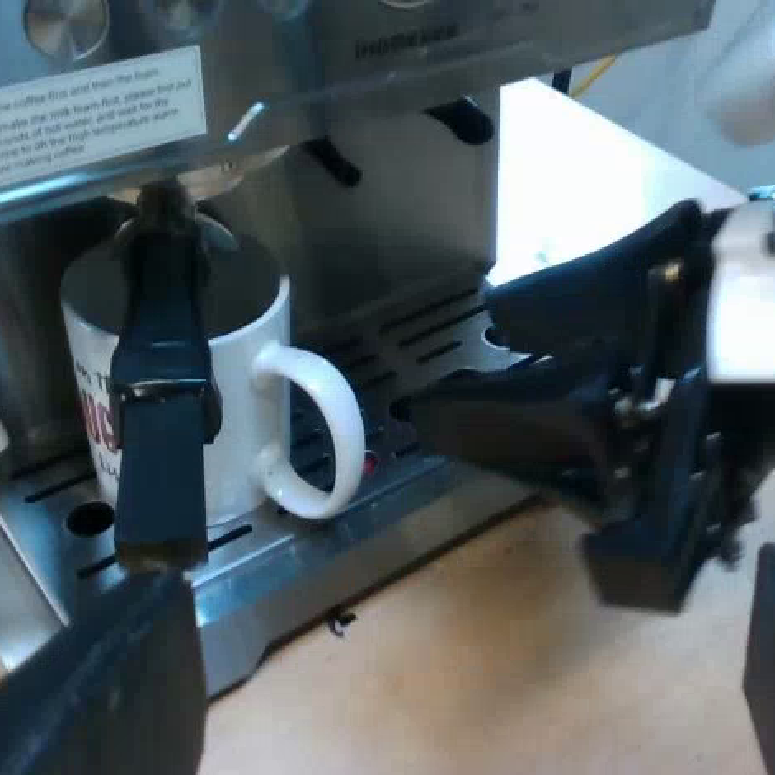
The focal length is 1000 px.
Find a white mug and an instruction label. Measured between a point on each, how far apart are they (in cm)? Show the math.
White mug: pixel (243, 383), depth ≈ 35.8 cm
Instruction label: pixel (68, 119), depth ≈ 24.6 cm
Gap across the image ≈ 6.5 cm
Depth gap = 35.8 − 24.6 = 11.2 cm
Distance = √(gap across the image² + depth gap²) = √(6.5² + 11.2²) = 12.9 cm
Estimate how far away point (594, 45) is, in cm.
35.5
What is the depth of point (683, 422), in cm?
23.4
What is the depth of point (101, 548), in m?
0.39
